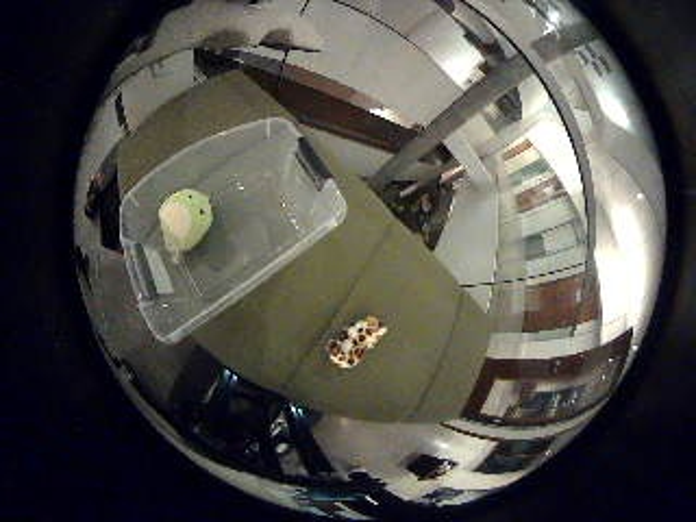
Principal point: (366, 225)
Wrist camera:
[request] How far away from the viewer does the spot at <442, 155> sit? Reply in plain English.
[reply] The spot at <442, 155> appears at a camera distance of 5930 mm.
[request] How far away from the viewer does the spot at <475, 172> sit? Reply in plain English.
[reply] The spot at <475, 172> appears at a camera distance of 4481 mm.
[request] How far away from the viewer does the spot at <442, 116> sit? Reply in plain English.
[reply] The spot at <442, 116> appears at a camera distance of 3759 mm.
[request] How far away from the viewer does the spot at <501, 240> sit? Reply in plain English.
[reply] The spot at <501, 240> appears at a camera distance of 2675 mm.
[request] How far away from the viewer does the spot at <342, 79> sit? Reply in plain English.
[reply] The spot at <342, 79> appears at a camera distance of 2961 mm.
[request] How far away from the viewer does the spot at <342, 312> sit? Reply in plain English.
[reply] The spot at <342, 312> appears at a camera distance of 443 mm.
